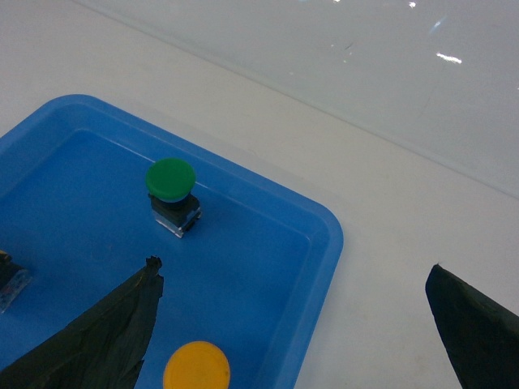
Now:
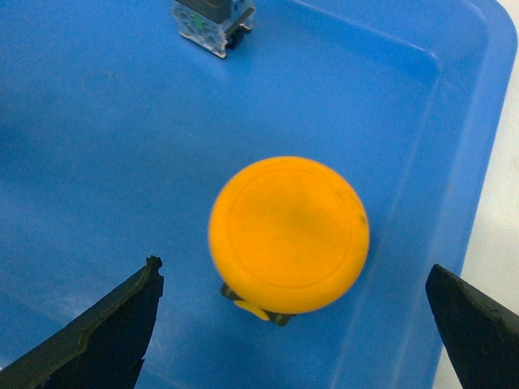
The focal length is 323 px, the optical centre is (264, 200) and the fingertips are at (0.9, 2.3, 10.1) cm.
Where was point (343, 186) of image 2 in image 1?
[220, 357]
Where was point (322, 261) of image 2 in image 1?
out of view
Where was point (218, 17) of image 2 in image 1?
[178, 224]
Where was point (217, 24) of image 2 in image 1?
[178, 227]
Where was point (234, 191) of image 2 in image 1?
[175, 360]
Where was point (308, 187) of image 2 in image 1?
[204, 359]
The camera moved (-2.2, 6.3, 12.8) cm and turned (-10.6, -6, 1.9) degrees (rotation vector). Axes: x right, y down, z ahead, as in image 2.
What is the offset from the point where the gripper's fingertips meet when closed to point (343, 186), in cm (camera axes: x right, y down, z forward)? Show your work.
Match in image 1: (220, 357)
Lens distortion: small
Without the rotation = (220, 357) rotated by (10.6, 6, -1.9) degrees = (260, 288)
Disparity in y = 288 - 186 = 102 px
Pixels from centre = 288 - 200 = 88 px
Depth = (focal length * move down - pixels from centre * move ahead) / disparity = (323 * 6.3 - 88 * 12.8) / 102 = (2034.9 - 1126.4) / 102 = 908.5 / 102 = 8.9 cm
Right of the camera = (x - centre x) * depth / focal length = (343 - 264) * 8.9 / 323 = 2.2 cm
Down from the camera = (y - centre y) * depth / focal length = (186 - 200) * 8.9 / 323 = -0.4 cm
From the fingertips = (right, down, depth) - fingertips = (2.2, -0.4, 8.9) - (0.9, 2.3, 10.1) = (1.3, -2.7, -1.2) cm
Between the fingers? no
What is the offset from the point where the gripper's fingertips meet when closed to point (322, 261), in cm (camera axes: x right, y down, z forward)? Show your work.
Match in image 1: out of view, so can't triangulate
Estimated depth: about 7.6 cm
Right of the camera = (x - centre x) * depth / focal length = (322 - 264) * 7.6 / 323 = 1.4 cm
Down from the camera = (y - centre y) * depth / focal length = (261 - 200) * 7.6 / 323 = 1.4 cm
From the fingertips = (right, down, depth) - fingertips = (1.4, 1.4, 7.6) - (0.9, 2.3, 10.1) = (0.5, -0.9, -2.5) cm
Between the fingers? no
